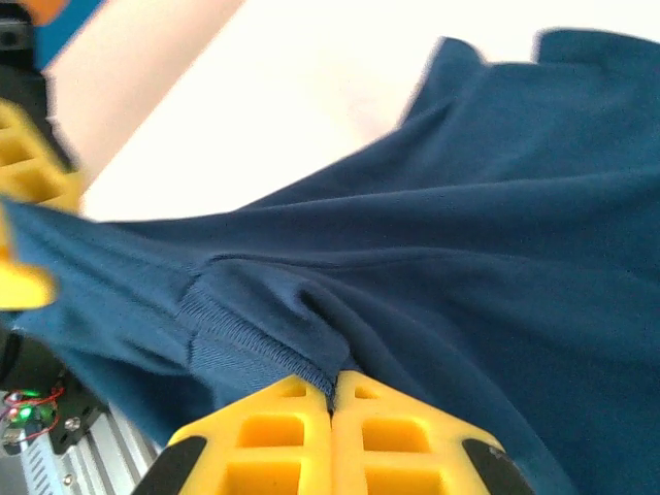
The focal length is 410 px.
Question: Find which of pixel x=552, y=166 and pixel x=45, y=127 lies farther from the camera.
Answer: pixel x=552, y=166

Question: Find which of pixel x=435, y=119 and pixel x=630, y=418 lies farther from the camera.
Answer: pixel x=435, y=119

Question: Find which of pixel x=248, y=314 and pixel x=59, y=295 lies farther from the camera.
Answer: pixel x=59, y=295

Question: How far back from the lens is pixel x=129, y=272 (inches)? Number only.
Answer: 4.1

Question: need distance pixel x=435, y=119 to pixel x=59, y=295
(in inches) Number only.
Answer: 12.4

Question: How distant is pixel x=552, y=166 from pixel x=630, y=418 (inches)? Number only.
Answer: 6.5

